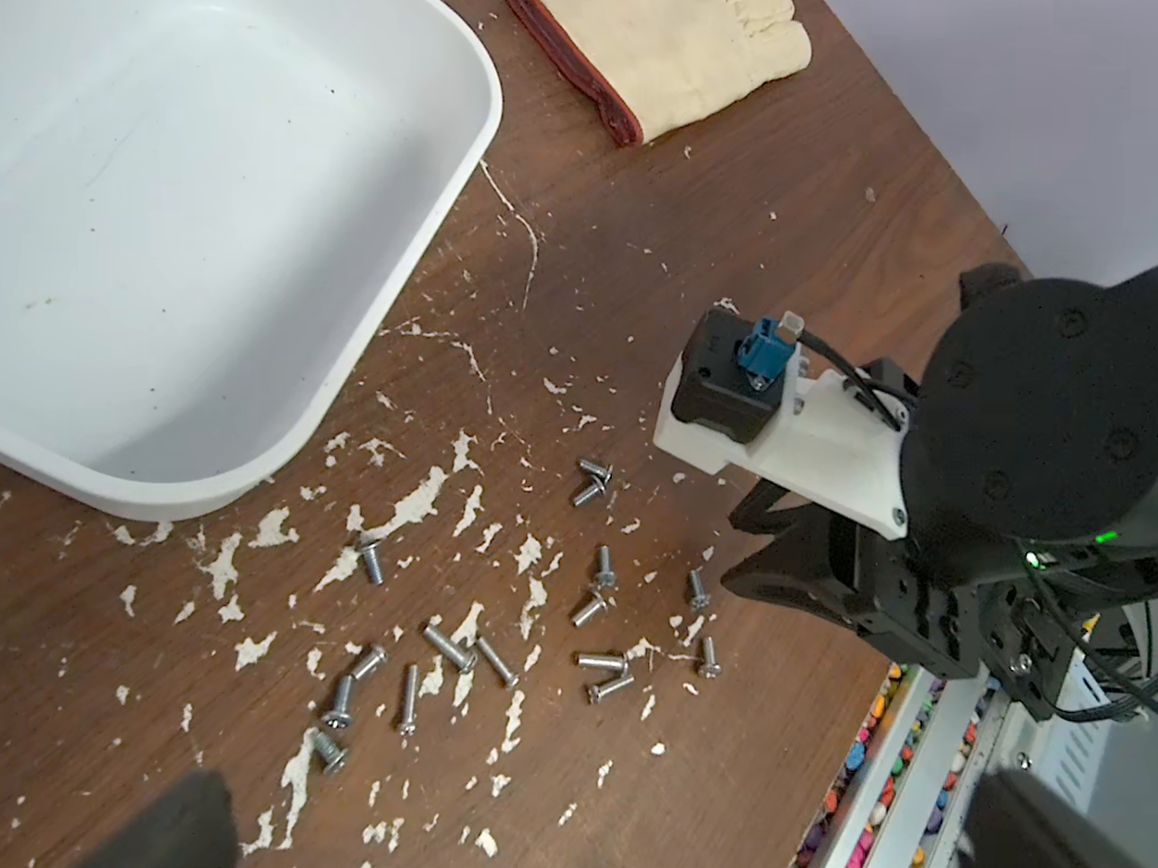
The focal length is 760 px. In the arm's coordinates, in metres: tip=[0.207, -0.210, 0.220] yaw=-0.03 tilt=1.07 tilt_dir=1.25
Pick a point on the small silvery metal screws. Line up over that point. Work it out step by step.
Small silvery metal screws: pixel (448, 647)
Spot straight below the gripper: (302, 833)
Offset right in the image ≈ 0.042 m
Offset up in the image ≈ 0.060 m
Image right, in the arm's axes = (cos(yaw), sin(yaw)) = (cos(-0.03), sin(-0.03)) = (1.000, -0.030)
Image up, in the arm's axes = (-sin(yaw), cos(yaw)) = (0.030, 1.000)
Move = offset right × image right + offset up × image up = 0.042 × (1.000, -0.030) + 0.060 × (0.030, 1.000) = (0.044, 0.059) m
Target = tip + move = (0.207, -0.210) + (0.044, 0.059) = (0.251, -0.151) m
Length of the move = √(0.044² + 0.059²) = 0.074 m
Lined up before moving (within 0.02 m)? 0.074 ≥ 0.02, so no
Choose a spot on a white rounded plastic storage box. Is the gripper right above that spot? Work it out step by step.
White rounded plastic storage box: pixel (110, 180)
Spot straight below the gripper: (302, 833)
Offset right in the image ≈ -0.115 m
Offset up in the image ≈ 0.212 m
Image right, in the arm's axes = (cos(yaw), sin(yaw)) = (cos(-0.03), sin(-0.03)) = (1.000, -0.030)
Image up, in the arm's axes = (-sin(yaw), cos(yaw)) = (0.030, 1.000)
Move = offset right × image right + offset up × image up = -0.115 × (1.000, -0.030) + 0.212 × (0.030, 1.000) = (-0.109, 0.215) m
Target = tip + move = (0.207, -0.210) + (-0.109, 0.215) = (0.098, 0.005) m
Length of the move = √((-0.109)² + 0.215²) = 0.241 m
Lined up (within 0.02 m)? 0.241 ≥ 0.02, so no
